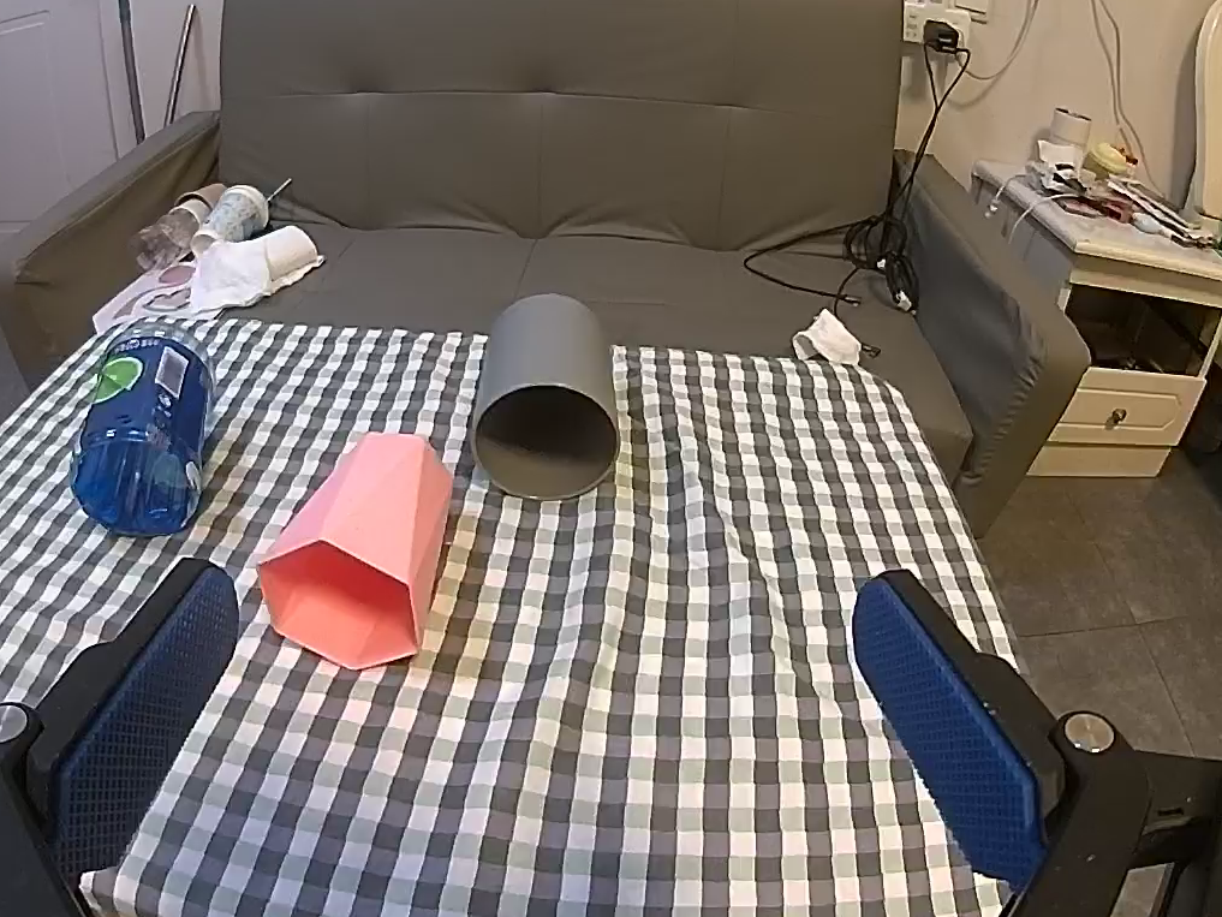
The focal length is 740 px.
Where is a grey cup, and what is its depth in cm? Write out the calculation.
Position in the image: (559, 341)
Opposite edges: (544, 295), (544, 499)
Apparent span = 499 - 295 = 204 px
Real span ~ 11.1 cm
Distance from the camera = focal length * real span / apparent span = 740 * 11.1 / 204 = 40.3 cm
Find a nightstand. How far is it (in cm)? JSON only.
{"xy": [1126, 428], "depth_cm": 105.7}
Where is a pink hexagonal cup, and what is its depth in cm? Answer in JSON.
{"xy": [345, 531], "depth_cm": 26.6}
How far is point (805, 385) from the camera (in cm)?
46.3
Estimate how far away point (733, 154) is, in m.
1.127
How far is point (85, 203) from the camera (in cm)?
93.2
